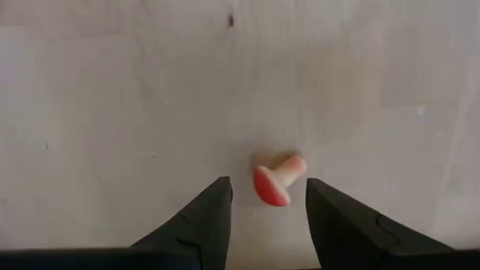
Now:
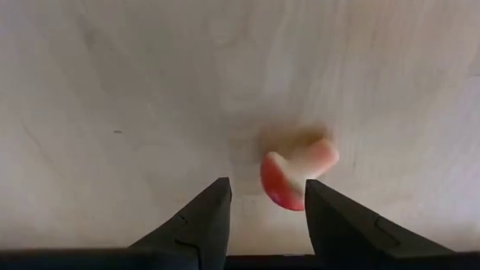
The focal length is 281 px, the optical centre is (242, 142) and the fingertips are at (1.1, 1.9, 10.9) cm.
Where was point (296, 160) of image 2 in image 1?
[277, 172]
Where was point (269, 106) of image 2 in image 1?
[256, 133]
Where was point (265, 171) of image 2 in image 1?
[257, 179]
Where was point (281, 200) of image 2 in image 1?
[271, 200]
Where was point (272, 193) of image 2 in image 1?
[263, 195]
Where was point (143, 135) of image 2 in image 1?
[167, 157]
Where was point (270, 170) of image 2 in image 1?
[260, 178]
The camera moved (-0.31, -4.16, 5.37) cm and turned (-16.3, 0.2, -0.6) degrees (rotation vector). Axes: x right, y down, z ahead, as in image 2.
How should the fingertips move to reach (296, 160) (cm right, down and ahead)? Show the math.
Same point in image 1: (277, 172)
Lens distortion: small
With the camera's turn undone = (277, 172) rotated by (16.3, -0.2, 0.6) degrees = (276, 92)
Parallax in y = 92 - 160 = -68 px
Pixels from centre = 92 - 142 = -50 px
Depth = (focal length × move down - pixels from centre × move ahead) / parallax = (281 × (-4.16) - (-50) × 5.37) / (-68) = (-1168.96 - (-268.5)) / (-68) = -900.46 / (-68) = 13.2 cm
Right of the camera = (x - centre x) × depth / focal length = (296 - 242) × 13.2 / 281 = 2.5 cm
Down from the camera = (y - centre y) × depth / focal length = (160 - 142) × 13.2 / 281 = 0.8 cm
Offset = (right, down, depth) - fingertips = (2.5, 0.8, 13.2) - (1.1, 1.9, 10.9) = (1.4, -1.1, 2.3) cm
Would closing now pinch that exact spot? no
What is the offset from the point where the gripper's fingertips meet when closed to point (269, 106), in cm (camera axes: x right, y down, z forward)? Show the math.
Same point in image 1: (256, 133)
Lens distortion: small
With the camera's turn undone = (256, 133) rotated by (16.3, -0.2, 0.6) degrees = (256, 50)
Parallax in y = 50 - 106 = -56 px
Pixels from centre = 50 - 142 = -92 px
Depth = (focal length × move down - pixels from centre × move ahead) / parallax = (281 × (-4.16) - (-92) × 5.37) / (-56) = (-1168.96 - (-494.04)) / (-56) = -674.92 / (-56) = 12.1 cm
Right of the camera = (x - centre x) × depth / focal length = (269 - 242) × 12.1 / 281 = 1.2 cm
Down from the camera = (y - centre y) × depth / focal length = (106 - 142) × 12.1 / 281 = -1.6 cm
Offset = (right, down, depth) - fingertips = (1.2, -1.6, 12.1) - (1.1, 1.9, 10.9) = (0.1, -3.5, 1.2) cm
Would closing now pinch that exact spot? no
